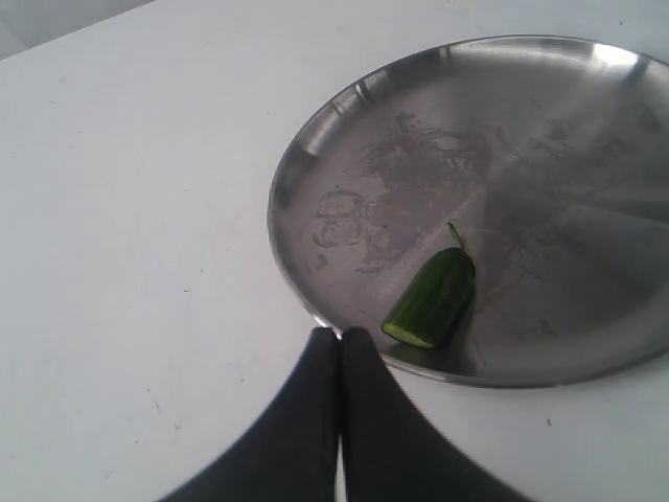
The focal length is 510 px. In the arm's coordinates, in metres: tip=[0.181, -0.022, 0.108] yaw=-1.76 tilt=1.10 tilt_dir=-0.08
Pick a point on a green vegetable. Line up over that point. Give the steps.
Green vegetable: at (421, 318)
Going straight down, the gripper lands at: (394, 491)
Error right in the picture ≈ 0.019 m
Error up in the picture ≈ 0.051 m
Picture right, in the arm's axes = (cos(yaw), sin(yaw)) = (cos(-1.76), sin(-1.76)) = (-0.188, -0.982)
Picture up, in the arm's axes = (-sin(yaw), cos(yaw)) = (0.982, -0.188)
Move = error right × picture right + error up × picture up = 0.019 × (-0.188, -0.982) + 0.051 × (0.982, -0.188) = (0.047, -0.028) m
Target = tip + move = (0.181, -0.022) + (0.047, -0.028) = (0.228, -0.050) m
Length of the move = √(0.047² + (-0.028)²) = 0.055 m
Lined up before moving (within 0.02 m)? 0.055 ≥ 0.02, so no
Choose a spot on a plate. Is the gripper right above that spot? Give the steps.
Plate: at (528, 140)
Going straight down, the gripper lands at: (394, 491)
Error right in the picture ≈ 0.092 m
Error up in the picture ≈ 0.182 m
Picture right, in the arm's axes = (cos(yaw), sin(yaw)) = (cos(-1.76), sin(-1.76)) = (-0.188, -0.982)
Picture up, in the arm's axes = (-sin(yaw), cos(yaw)) = (0.982, -0.188)
Move = error right × picture right + error up × picture up = 0.092 × (-0.188, -0.982) + 0.182 × (0.982, -0.188) = (0.161, -0.125) m
Target = tip + move = (0.181, -0.022) + (0.161, -0.125) = (0.342, -0.147) m
Length of the move = √(0.161² + (-0.125)²) = 0.204 m
Lined up (within 0.02 m)? 0.204 ≥ 0.02, so no
